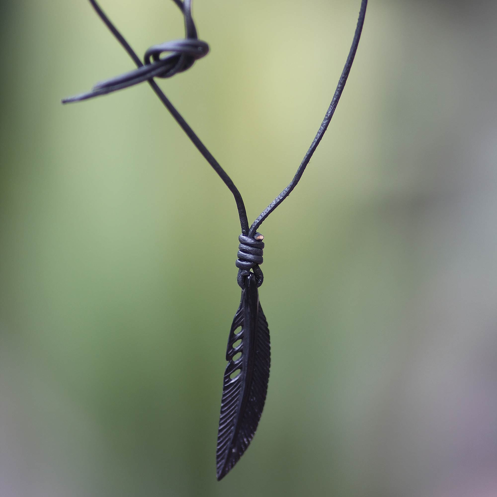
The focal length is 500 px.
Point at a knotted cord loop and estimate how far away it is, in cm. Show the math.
Location: (250, 258)
Opposite edges: (244, 287), (254, 233)
Size in the image = √((254 − 244)² + (287 − 233)²) = 55 px
True size ≈ 1.3 cm
Depth = focal length × true size / size in the image = 500 × 1.3 / 55 = 11.8 cm
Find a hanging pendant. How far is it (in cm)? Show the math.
Location: (243, 378)
Opposite edges: (225, 475), (255, 275)
Size in the image = √((255 − 225)² + (475 − 275)²) = 202 px
True size ≈ 5.1 cm
Depth = focal length × true size / size in the image = 500 × 5.1 / 202 = 12.6 cm
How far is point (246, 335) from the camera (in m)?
0.125
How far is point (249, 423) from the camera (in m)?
0.129
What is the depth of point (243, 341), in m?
0.126
